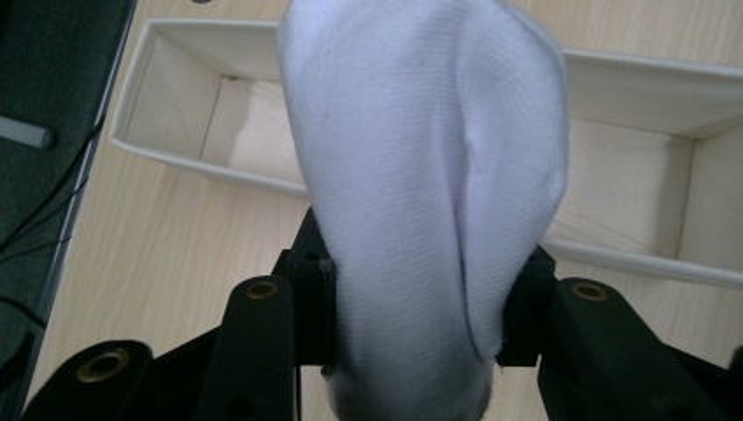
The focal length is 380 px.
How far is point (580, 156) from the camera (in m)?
0.281
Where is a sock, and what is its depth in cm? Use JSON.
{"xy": [421, 176], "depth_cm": 7.3}
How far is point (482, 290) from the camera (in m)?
0.078
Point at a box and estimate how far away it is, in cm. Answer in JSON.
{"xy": [176, 97], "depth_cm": 33.3}
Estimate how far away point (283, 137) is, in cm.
35.3
